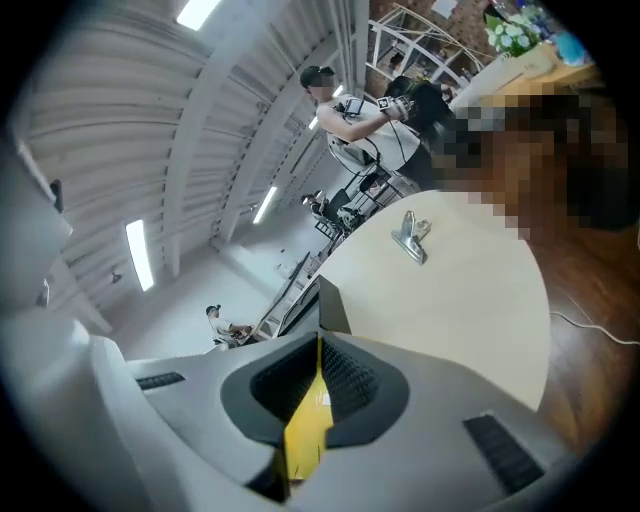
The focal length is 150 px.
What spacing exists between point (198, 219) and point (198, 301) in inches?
63.85

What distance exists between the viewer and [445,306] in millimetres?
146

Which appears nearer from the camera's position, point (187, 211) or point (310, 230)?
point (187, 211)

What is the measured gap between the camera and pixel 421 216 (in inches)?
12.37

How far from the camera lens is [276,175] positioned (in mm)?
4267

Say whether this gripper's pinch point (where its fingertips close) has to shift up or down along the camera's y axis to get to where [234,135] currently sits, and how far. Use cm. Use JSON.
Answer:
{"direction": "up", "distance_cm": 195.3}

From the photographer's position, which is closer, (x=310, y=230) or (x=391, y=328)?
(x=391, y=328)

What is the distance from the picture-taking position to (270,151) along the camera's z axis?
10.024ft

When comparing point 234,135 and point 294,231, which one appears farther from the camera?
point 294,231

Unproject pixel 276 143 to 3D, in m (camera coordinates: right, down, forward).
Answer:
(-1.003, -2.588, 3.011)

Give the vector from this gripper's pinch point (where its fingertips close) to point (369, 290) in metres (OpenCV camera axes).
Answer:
(0.119, 0.030, 0.211)

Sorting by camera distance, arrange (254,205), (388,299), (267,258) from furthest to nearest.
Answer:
(267,258) > (254,205) > (388,299)

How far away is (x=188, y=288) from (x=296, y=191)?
431.2 centimetres

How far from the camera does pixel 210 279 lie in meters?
2.889

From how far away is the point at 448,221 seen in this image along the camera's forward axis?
0.222 metres

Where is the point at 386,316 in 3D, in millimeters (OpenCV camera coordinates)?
(111, 105, 224)

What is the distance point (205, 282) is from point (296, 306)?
3.358 metres

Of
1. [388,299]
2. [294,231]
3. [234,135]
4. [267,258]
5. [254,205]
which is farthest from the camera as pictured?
[294,231]

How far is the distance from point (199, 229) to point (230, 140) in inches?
74.82

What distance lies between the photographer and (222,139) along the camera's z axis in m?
1.722

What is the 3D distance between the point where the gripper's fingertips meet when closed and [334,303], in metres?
0.243

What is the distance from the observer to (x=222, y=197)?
2.743 m

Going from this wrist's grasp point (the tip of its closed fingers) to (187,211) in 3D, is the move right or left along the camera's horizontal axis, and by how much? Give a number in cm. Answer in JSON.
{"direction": "left", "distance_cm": 227.3}

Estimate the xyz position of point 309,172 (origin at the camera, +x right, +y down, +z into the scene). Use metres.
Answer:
(-0.319, -2.696, 4.655)

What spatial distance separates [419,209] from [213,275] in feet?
12.532

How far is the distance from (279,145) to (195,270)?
3523mm

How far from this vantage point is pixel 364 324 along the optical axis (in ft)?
0.838
